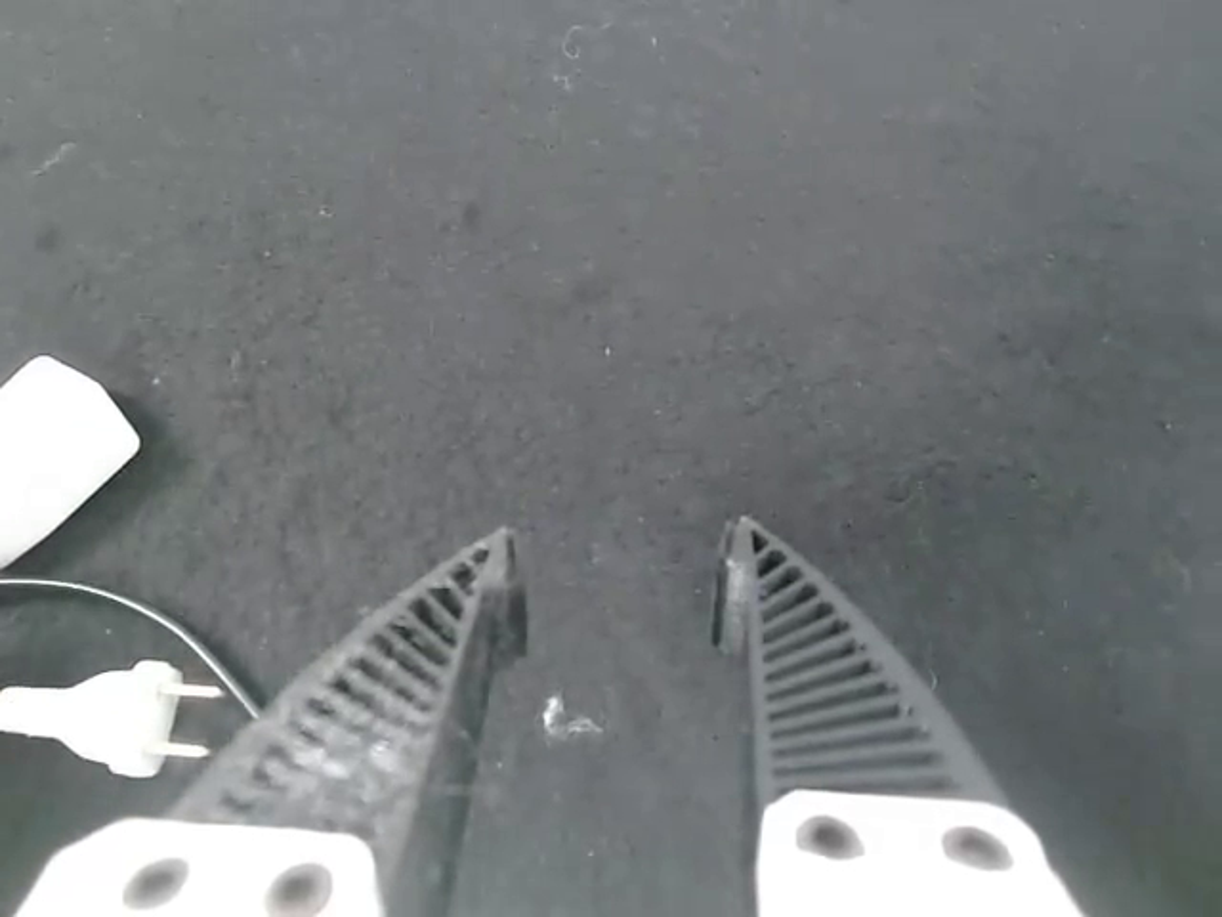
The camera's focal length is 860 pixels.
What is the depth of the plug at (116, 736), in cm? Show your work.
True size ≈ 2.3 cm
Edges: (103, 673), (124, 776)
Size in the image = √((124 - 103)² + (776 - 673)²) = 105 px
Depth = focal length · true size / size in the image = 860 · 2.3 / 105 = 18.8 cm
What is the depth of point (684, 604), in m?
0.190
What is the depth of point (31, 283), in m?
0.259
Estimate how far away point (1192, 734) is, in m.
0.164
